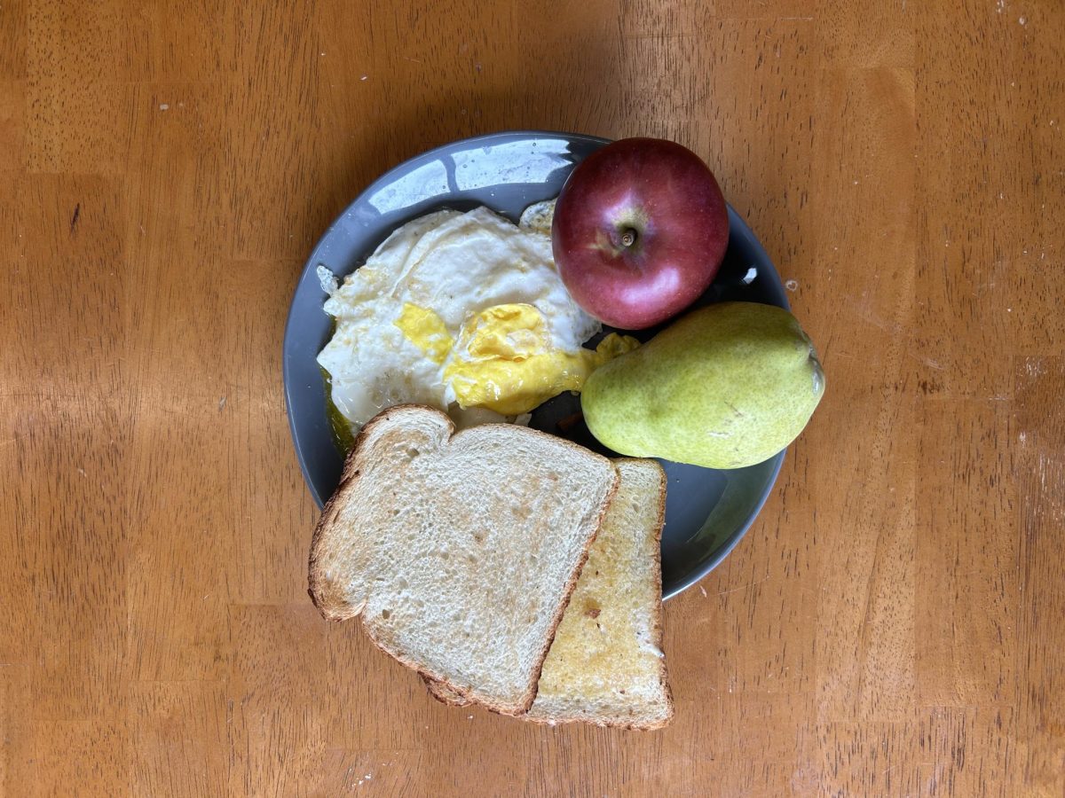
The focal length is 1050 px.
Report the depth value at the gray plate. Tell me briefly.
Estimated at 45.5 centimeters.

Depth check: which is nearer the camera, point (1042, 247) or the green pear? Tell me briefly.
The green pear, it seems.

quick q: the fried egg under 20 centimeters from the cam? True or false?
False.

